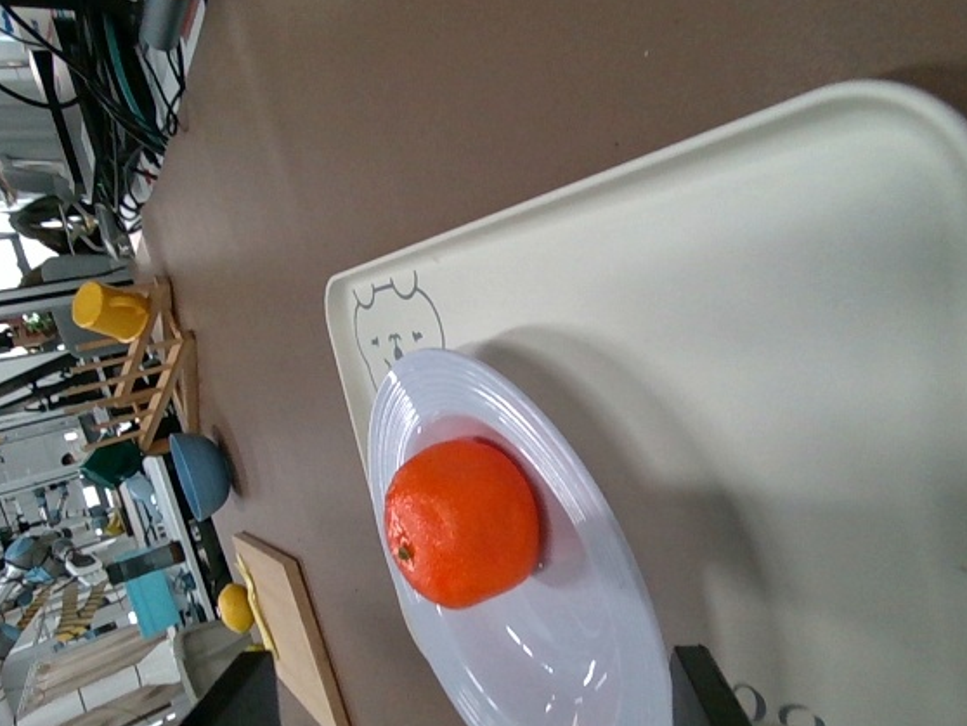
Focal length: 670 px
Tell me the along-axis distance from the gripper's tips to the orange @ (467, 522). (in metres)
approx. 0.107 m
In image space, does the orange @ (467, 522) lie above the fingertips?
yes
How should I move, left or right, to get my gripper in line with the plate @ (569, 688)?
right
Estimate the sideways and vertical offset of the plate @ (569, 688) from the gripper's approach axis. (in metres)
0.037 m right, then 0.098 m down
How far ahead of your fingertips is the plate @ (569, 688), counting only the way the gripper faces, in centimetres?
approx. 16.0 cm
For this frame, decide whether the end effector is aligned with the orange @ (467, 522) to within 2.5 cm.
yes
